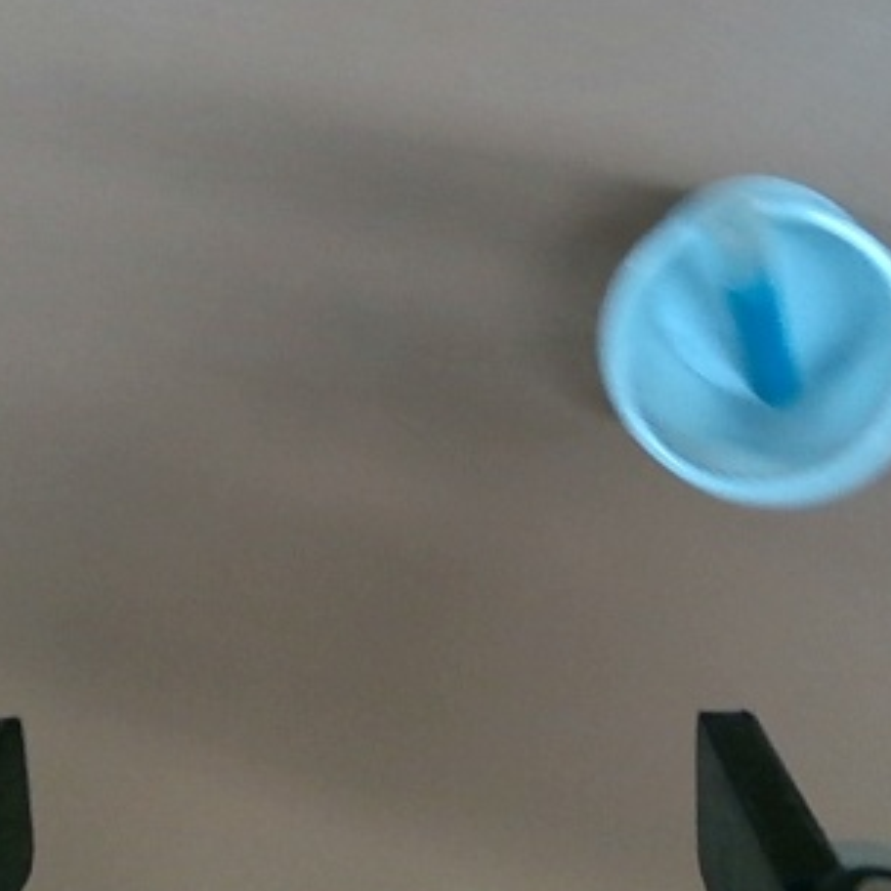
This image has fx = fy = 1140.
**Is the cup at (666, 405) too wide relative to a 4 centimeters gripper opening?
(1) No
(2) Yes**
(2)

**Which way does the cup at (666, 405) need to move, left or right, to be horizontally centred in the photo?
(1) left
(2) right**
(1)

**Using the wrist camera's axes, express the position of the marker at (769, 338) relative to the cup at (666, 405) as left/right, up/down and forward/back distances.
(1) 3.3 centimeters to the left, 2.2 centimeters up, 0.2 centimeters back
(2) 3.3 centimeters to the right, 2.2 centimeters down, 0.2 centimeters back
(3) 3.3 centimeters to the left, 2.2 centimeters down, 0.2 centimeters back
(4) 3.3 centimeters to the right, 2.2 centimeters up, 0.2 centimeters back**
(4)

